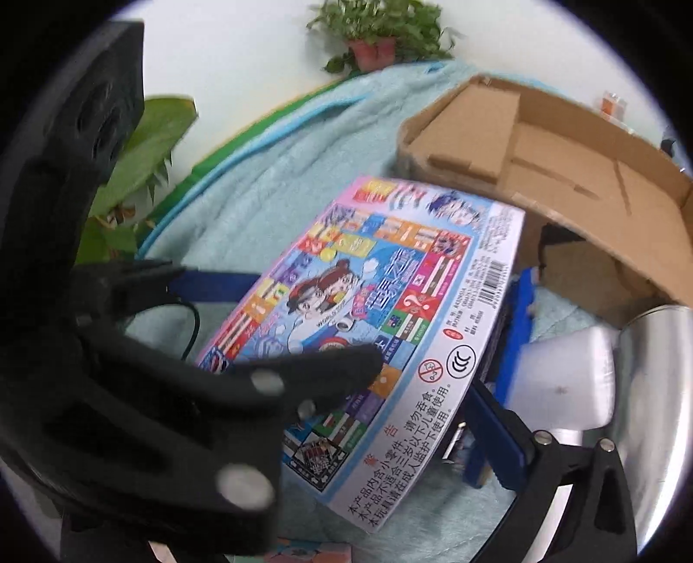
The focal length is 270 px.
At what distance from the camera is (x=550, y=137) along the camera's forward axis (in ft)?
0.987

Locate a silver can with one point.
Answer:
[662,346]

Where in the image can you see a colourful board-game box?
(390, 325)

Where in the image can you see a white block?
(568, 372)
